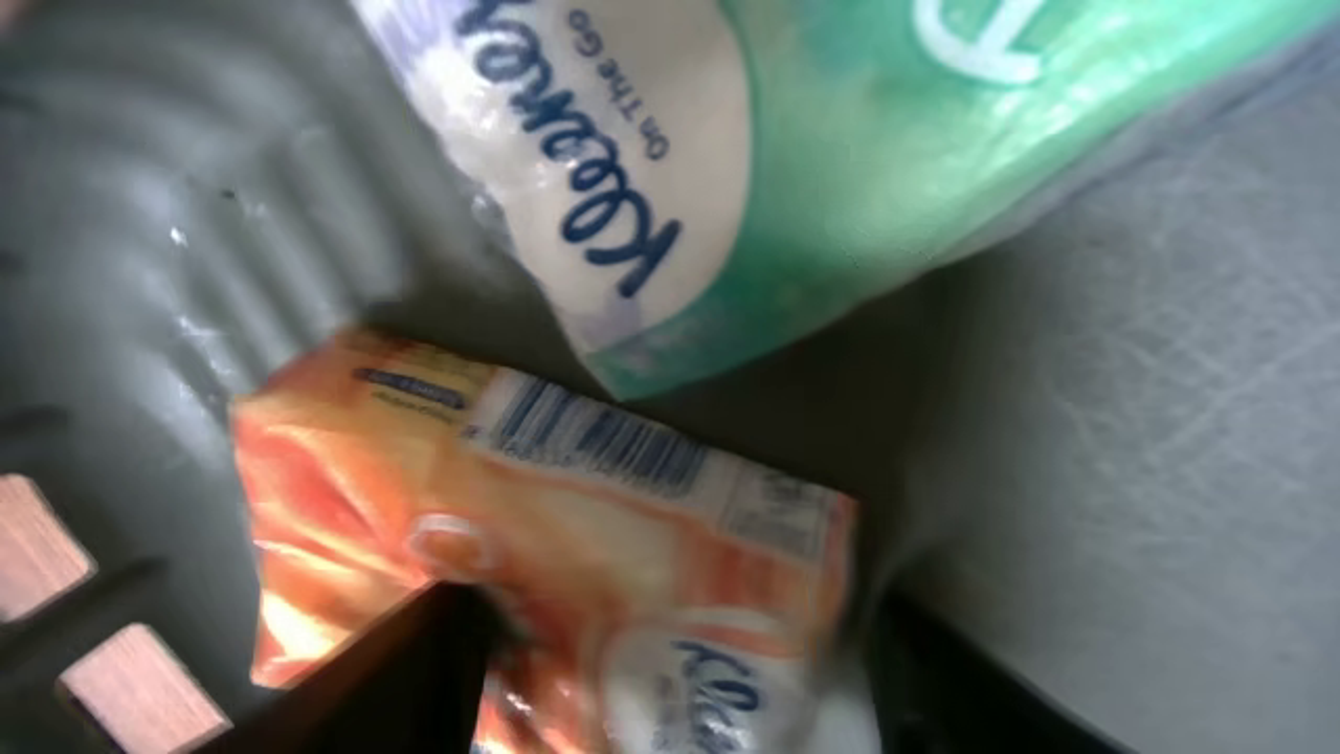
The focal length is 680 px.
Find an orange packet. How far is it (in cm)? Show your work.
Position in the image: (434, 470)
Edge pixels: (243, 482), (817, 659)
Size in the image = sqrt((817 - 243)**2 + (659 - 482)**2) = 601 px
Actual size ~ 6.7 cm
Distance from the camera = focal length * actual size / size in the image = 680 * 6.7 / 601 = 7.6 cm
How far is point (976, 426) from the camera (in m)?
0.082
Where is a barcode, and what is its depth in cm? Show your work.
Position in the image: (560, 430)
Edge pixels: (503, 410), (693, 482)
Size in the image = sqrt((693 - 503)**2 + (482 - 410)**2) = 203 px
Actual size ~ 2.4 cm
Distance from the camera = focal length * actual size / size in the image = 680 * 2.4 / 203 = 8.0 cm
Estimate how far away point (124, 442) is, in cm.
11.1
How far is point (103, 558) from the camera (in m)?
0.108
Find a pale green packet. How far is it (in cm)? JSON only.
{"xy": [742, 156], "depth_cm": 5.1}
